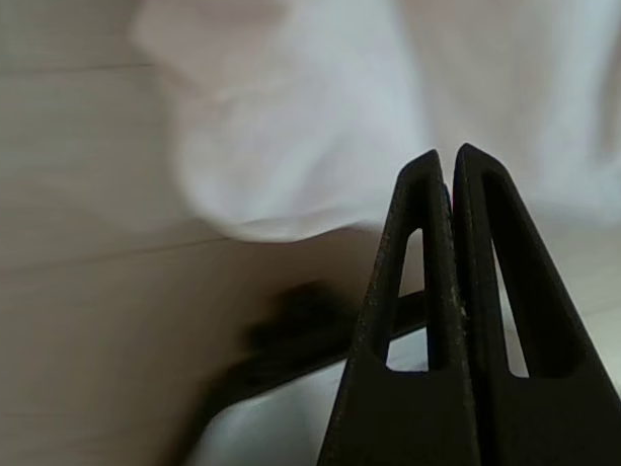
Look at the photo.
the point at 69,393 or the point at 601,270 in front:
the point at 69,393
the point at 166,399 to the point at 297,426 dist:
26.7 centimeters
distant one of the point at 297,426, the point at 101,203:
the point at 101,203
Euclidean distance the point at 17,61 to the point at 51,88:
3.6 centimeters
the point at 69,393 to the point at 601,270 dist:
68.4 centimeters
